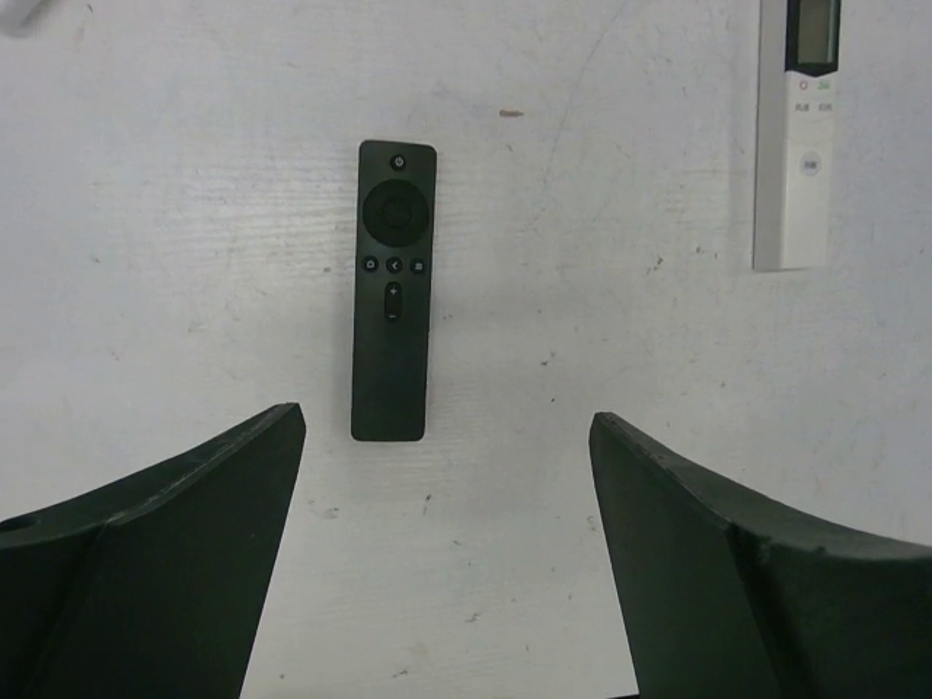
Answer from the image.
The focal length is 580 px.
Q1. how much further does the gripper need to advance to be level with the slim black remote @ (391,309)
Use m. Roughly is fine. Just the number.
A1. 0.12

Q2. Is the pointing axis of your fingers within 0.05 meters of the slim black remote @ (391,309)? (Y/N)
A2. N

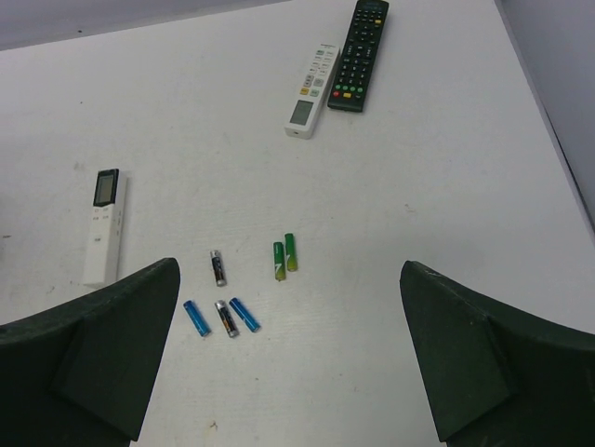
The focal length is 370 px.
Q3. how much further does the gripper need to advance to be level with the batteries @ (226,318)
Use m. Roughly is fine. Just the number.
A3. 0.10

